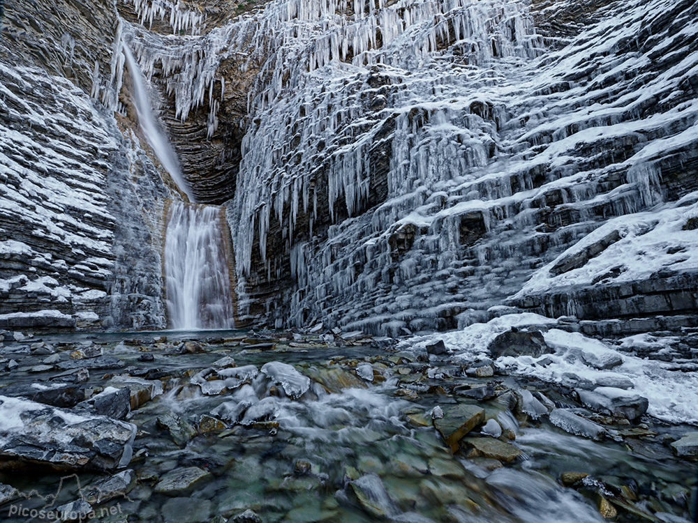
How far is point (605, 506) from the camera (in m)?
2.137
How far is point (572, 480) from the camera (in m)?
2.459
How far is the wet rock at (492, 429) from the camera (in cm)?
316.6
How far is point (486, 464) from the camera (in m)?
2.697
